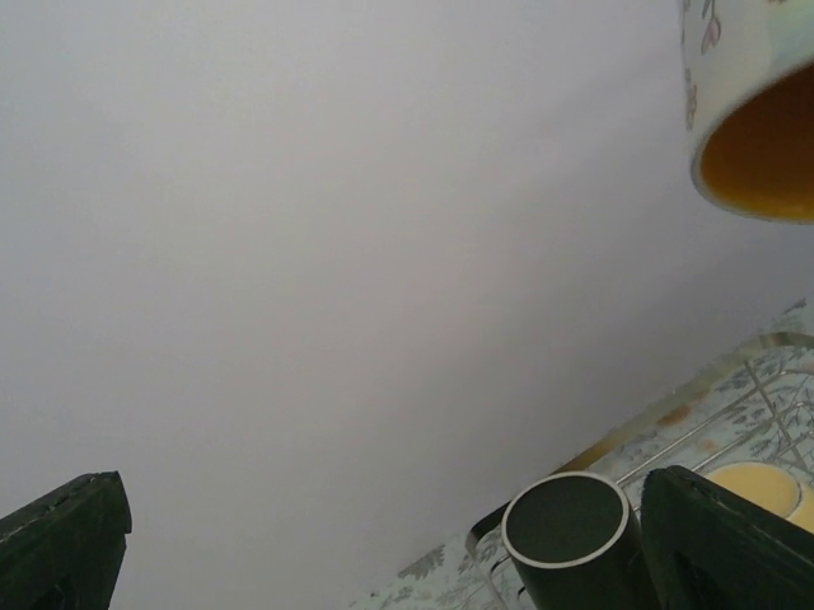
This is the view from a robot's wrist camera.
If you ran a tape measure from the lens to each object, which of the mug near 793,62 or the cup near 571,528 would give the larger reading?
The cup

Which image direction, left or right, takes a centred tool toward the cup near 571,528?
Right

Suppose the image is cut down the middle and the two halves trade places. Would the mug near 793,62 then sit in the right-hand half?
No

